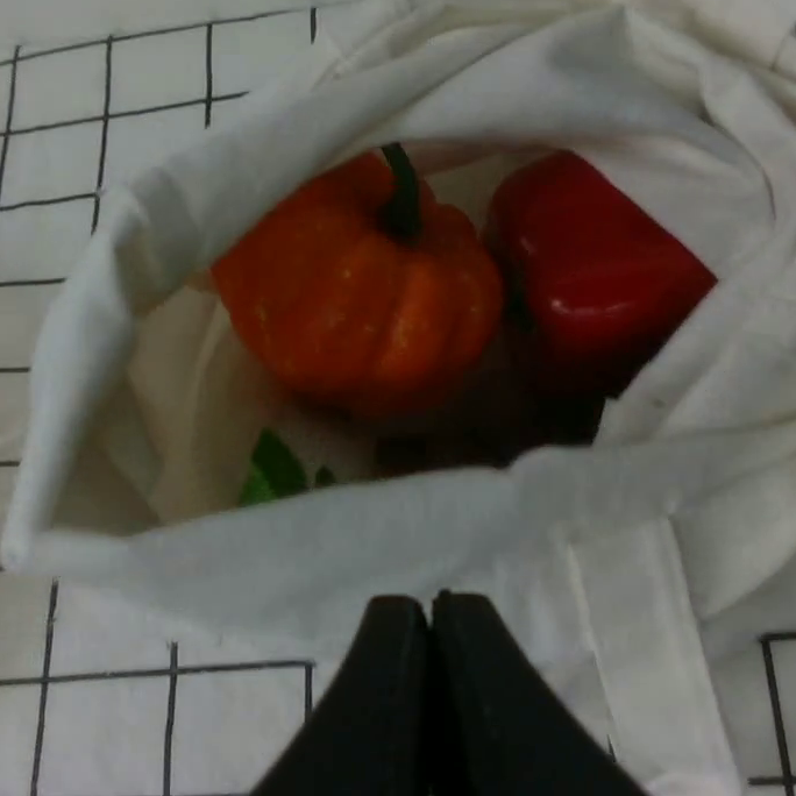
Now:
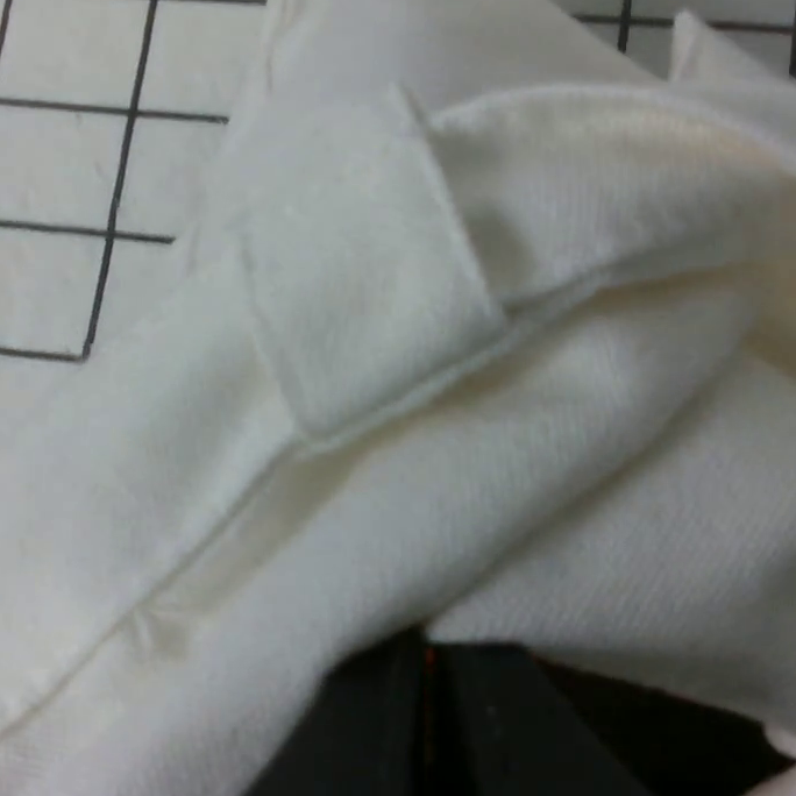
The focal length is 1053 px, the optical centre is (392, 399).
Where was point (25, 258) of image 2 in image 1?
hidden
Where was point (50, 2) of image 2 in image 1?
[136, 119]
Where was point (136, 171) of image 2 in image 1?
hidden
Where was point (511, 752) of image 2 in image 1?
on the gripper
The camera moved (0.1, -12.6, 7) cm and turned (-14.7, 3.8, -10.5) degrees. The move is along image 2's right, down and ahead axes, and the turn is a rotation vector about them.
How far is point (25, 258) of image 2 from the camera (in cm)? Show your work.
Match in image 1: hidden, so can't triangulate
Depth by eye ≈ 31.6 cm
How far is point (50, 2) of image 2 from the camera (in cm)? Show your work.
Match in image 1: (136, 119)
Lens distortion: small
With the camera's turn undone = (136, 119) rotated by (14.7, -3.8, 10.5) degrees = (116, -264)
Parallax in y = -264 − 2 = -266 px
Pixels from centre = -264 − 399 = -663 px
Depth = (focal length × move down − pixels from centre × move ahead) ÷ parallax = (1053 × (-12.6) − (-663) × 7) ÷ (-266) = (-13267.8 − (-4641)) ÷ (-266) = -8626.8 ÷ (-266) = 32.4 cm
